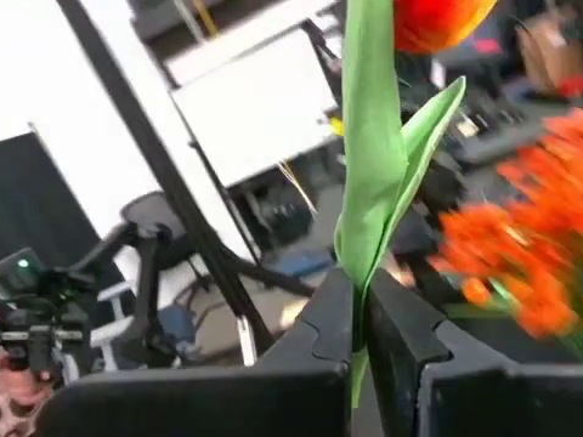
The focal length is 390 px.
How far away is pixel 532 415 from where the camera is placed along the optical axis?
3.4 cm

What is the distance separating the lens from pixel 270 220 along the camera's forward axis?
12.663ft

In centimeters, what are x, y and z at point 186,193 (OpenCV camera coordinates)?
(-18.7, -4.5, 73.3)

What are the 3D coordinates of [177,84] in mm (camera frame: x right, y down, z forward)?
(-969, -1159, 3501)

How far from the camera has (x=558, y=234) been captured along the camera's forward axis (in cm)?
23.5

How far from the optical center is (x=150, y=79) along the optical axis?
342.8 centimetres

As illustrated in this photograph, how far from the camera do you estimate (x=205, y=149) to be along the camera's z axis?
139.42 inches

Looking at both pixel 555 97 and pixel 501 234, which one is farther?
pixel 555 97

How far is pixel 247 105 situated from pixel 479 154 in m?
2.643

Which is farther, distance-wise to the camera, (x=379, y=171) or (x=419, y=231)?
(x=419, y=231)

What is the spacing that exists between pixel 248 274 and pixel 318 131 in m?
2.729

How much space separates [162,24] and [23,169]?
175.8 cm

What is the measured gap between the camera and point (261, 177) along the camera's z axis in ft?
12.211

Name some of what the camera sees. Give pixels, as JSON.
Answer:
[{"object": "blossom", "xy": [437, 16]}]

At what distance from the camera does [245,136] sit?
3.442 metres

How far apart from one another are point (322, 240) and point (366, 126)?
105.7 cm

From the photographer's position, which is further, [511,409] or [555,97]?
[555,97]

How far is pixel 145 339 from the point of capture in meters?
0.841
